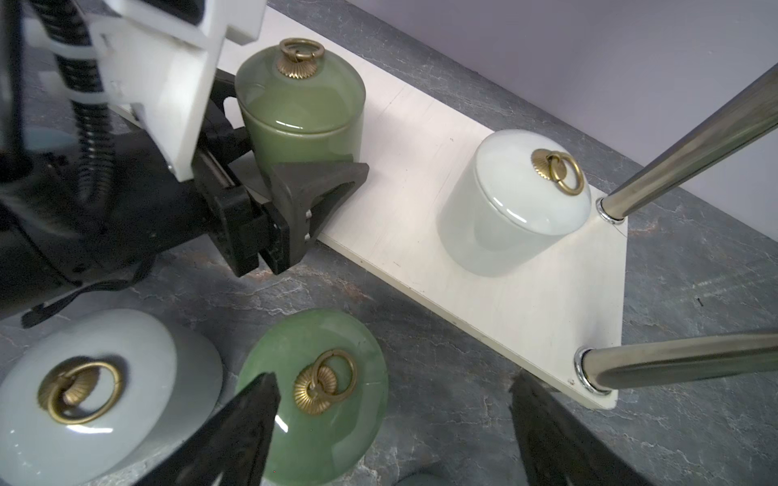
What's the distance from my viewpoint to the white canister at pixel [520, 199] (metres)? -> I'd say 0.150 metres.
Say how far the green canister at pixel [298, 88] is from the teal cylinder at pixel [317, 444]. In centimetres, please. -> About 16.5 centimetres, straight-line.
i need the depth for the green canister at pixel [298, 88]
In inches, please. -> Its depth is about 5.5 inches.
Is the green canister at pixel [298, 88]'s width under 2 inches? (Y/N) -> N
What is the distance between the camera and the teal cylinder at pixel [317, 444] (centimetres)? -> Close to 13.1 centimetres.
